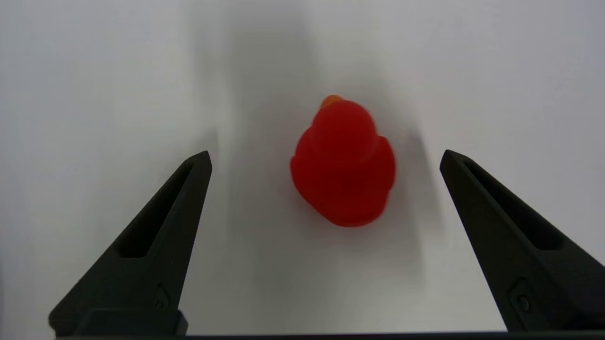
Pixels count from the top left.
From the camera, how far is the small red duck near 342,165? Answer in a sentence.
The range from the camera to the small red duck near 342,165 is 5 in.
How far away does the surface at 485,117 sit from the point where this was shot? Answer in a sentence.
The range from the camera to the surface at 485,117 is 6 in.
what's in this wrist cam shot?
A small, blurry red object that looks like a rubber duck sits on a plain pale surface between two black gripper fingers.
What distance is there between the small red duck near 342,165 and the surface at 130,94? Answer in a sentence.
The surface at 130,94 lies at a distance from the small red duck near 342,165 of about 5 in.
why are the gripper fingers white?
They aren't, they're black.
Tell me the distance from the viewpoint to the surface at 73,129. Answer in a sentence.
The surface at 73,129 lies at roughly 6 in from the camera.
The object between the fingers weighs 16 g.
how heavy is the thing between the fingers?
It weighs 16 g.
